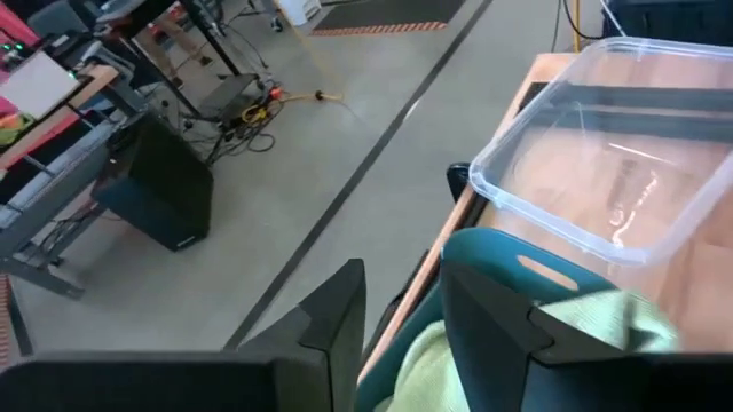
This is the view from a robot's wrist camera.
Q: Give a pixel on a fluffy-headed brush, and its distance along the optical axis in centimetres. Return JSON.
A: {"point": null, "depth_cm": null}
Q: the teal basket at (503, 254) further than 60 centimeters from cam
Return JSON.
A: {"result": false}
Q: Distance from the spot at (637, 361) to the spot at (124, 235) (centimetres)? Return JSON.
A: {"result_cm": 311}
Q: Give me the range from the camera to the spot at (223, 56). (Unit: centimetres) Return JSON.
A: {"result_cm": 301}
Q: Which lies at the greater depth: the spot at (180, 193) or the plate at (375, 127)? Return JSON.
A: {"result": null}
